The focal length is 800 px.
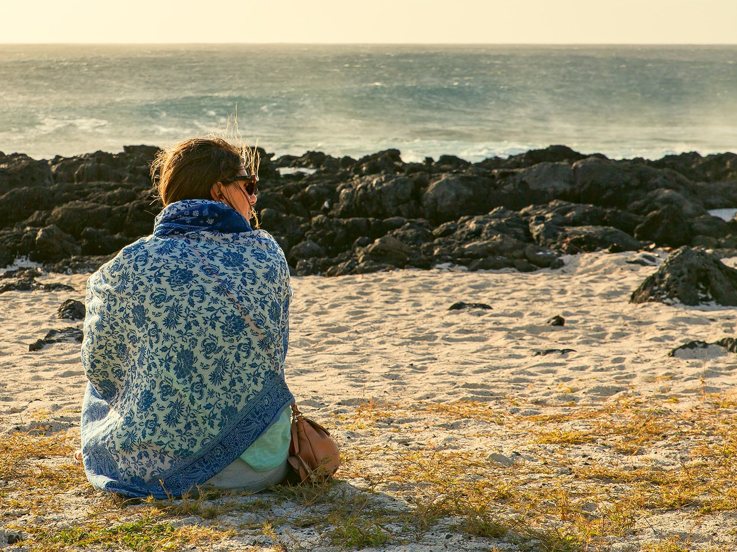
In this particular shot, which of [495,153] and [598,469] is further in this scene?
[495,153]

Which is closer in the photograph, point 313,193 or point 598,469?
point 598,469

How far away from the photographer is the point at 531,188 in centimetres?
1419

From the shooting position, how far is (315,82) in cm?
5254

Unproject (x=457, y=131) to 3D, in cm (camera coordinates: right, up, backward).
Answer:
(413, 668, -3682)

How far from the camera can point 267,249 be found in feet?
10.2

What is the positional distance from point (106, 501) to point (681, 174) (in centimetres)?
1556

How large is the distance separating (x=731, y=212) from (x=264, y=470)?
12.9 meters

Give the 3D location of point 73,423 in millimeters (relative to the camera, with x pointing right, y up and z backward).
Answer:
(-1690, -849, -4553)

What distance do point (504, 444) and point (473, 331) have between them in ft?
10.8

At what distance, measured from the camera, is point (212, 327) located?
9.80 feet

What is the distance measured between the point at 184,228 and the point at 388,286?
21.1 feet

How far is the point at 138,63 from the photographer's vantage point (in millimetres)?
65287

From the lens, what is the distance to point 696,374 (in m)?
5.77

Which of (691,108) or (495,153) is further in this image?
(691,108)

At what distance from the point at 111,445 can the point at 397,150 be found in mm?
16218

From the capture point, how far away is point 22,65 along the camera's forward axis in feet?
197

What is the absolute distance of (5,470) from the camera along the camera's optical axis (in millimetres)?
3548

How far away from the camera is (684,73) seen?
66026 millimetres

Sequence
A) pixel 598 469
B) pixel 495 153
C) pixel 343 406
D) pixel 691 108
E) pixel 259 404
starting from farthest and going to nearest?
pixel 691 108 → pixel 495 153 → pixel 343 406 → pixel 598 469 → pixel 259 404

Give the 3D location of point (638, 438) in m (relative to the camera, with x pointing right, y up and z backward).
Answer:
(1.43, -0.86, -4.23)

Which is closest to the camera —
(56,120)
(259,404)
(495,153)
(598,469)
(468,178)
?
(259,404)

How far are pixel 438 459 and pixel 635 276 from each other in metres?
6.27
